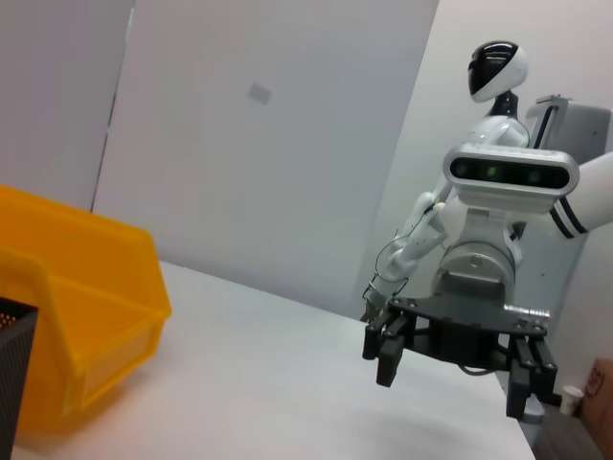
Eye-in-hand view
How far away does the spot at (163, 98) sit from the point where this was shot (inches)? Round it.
32 in
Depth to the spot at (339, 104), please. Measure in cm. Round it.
79 cm
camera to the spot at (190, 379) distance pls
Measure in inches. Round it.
20 in
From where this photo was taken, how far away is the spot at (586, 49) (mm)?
2366 mm
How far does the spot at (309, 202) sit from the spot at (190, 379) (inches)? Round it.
15 in
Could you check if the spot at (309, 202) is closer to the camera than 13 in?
no
